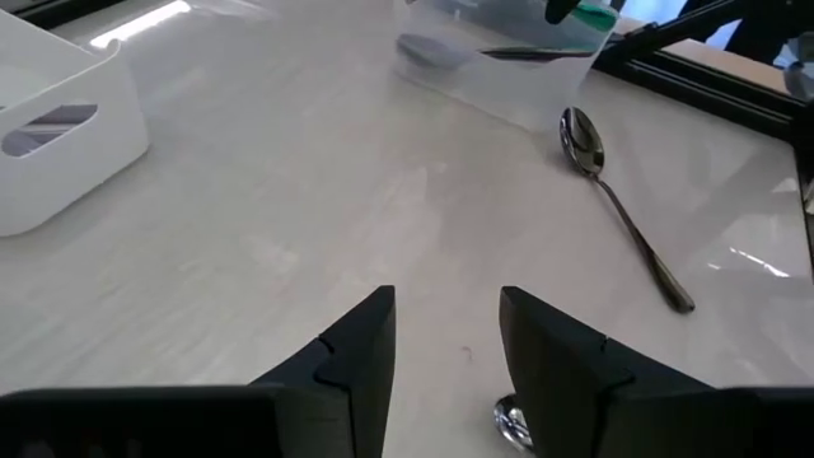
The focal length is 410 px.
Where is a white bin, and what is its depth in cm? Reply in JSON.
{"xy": [529, 90], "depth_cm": 38.8}
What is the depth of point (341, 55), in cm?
45.3
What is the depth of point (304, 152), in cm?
35.5
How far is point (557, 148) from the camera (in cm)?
40.2
